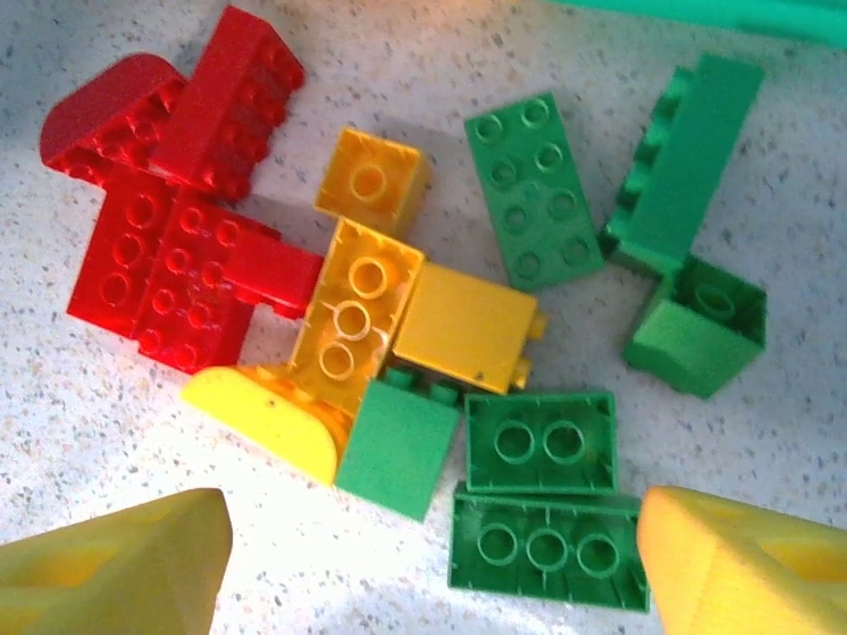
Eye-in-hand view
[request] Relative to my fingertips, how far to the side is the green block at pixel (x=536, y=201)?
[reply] right by 3.5 cm
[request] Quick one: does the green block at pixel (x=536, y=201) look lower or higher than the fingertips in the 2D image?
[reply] higher
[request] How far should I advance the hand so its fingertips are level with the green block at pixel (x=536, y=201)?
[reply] 10.6 cm
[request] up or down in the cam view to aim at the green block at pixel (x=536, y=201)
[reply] up
